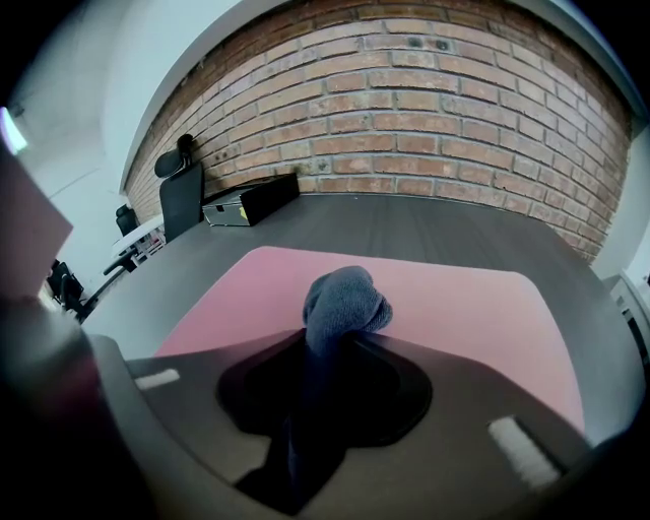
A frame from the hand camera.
Looking at the point at (405, 283) and the point at (280, 140), what sits nearer the lens is the point at (405, 283).
The range from the camera to the dark blue cloth at (346, 299) is 9.5 cm.
The photo places the point at (423, 126) at a depth of 28.6 cm.
From the viewpoint of this photo, the point at (361, 200) is 40.0 cm away.
The scene depth at the point at (403, 191) is 40.6 cm.
Along the camera's viewing axis, the point at (384, 136) is 33.8 cm out.
